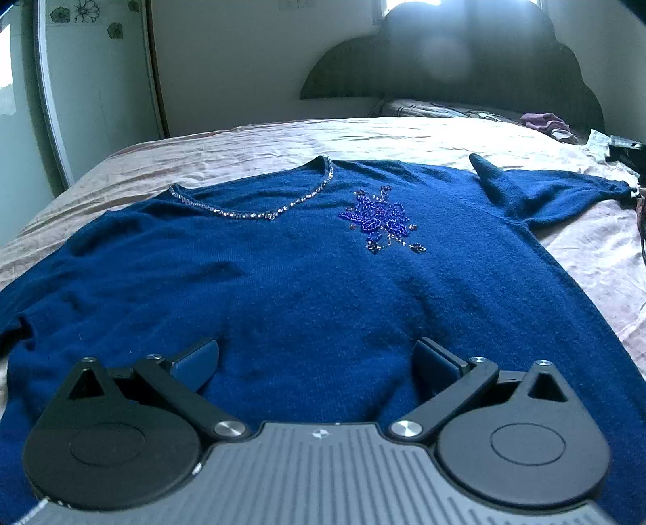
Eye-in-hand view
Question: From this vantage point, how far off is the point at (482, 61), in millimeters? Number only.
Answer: 1157

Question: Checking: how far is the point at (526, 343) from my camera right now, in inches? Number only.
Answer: 5.6

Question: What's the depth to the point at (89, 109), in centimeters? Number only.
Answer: 72.1

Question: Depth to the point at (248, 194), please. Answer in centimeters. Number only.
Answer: 31.0

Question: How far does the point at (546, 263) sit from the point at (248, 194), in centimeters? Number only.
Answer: 29.6

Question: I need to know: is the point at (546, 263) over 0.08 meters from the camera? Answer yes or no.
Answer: yes

